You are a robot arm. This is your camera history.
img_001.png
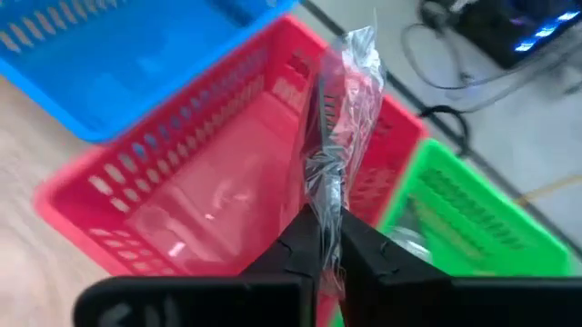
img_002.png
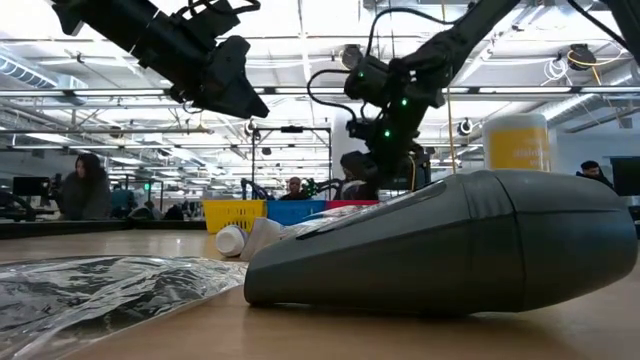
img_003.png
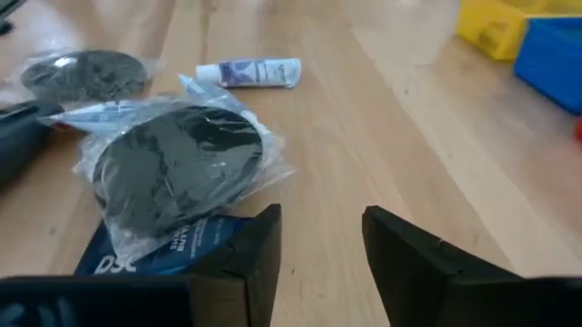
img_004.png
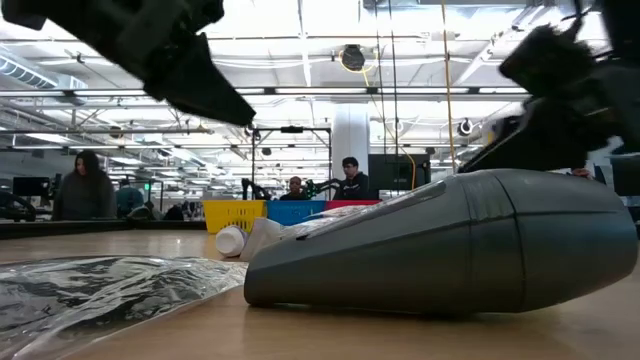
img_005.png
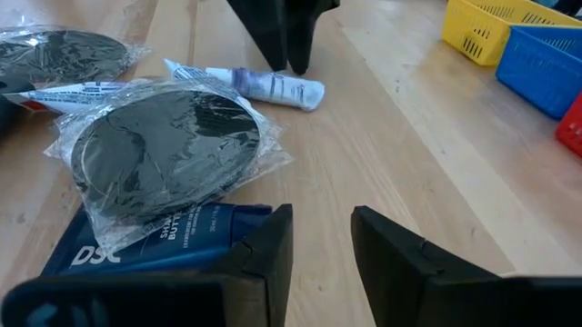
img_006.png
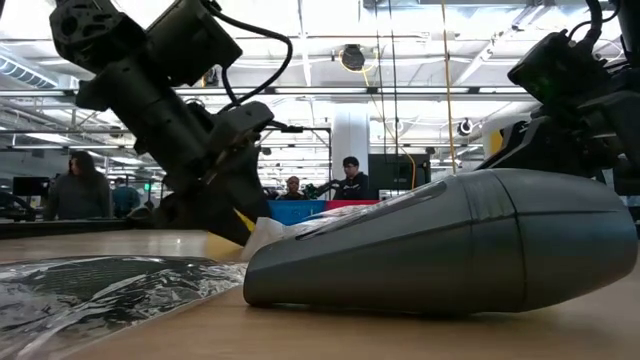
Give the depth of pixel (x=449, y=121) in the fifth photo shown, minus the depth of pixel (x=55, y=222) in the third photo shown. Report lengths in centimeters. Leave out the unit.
10
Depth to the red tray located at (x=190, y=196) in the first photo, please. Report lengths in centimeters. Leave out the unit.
16
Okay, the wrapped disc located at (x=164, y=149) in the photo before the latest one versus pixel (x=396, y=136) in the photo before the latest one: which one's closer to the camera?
wrapped disc located at (x=164, y=149) in the photo before the latest one
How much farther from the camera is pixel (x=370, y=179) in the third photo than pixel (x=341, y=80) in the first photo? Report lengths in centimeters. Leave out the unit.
10
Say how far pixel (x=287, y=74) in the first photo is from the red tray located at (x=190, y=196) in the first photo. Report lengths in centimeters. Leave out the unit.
9
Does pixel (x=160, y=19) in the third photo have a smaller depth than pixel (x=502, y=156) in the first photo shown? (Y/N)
Y.
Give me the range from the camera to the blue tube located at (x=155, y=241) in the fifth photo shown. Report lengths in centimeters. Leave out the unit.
13
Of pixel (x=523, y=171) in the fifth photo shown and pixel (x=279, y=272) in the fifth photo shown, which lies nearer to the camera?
pixel (x=279, y=272) in the fifth photo shown
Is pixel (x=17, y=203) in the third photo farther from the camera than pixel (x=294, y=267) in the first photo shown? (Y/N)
Y.
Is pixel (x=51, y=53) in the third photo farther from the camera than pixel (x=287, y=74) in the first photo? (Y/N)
Y.
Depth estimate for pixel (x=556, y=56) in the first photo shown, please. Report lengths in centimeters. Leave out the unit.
219
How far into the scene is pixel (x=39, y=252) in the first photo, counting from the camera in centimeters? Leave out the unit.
13
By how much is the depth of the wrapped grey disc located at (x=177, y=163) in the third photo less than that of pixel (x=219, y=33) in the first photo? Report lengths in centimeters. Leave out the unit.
3
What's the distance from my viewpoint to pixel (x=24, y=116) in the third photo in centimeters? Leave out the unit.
19
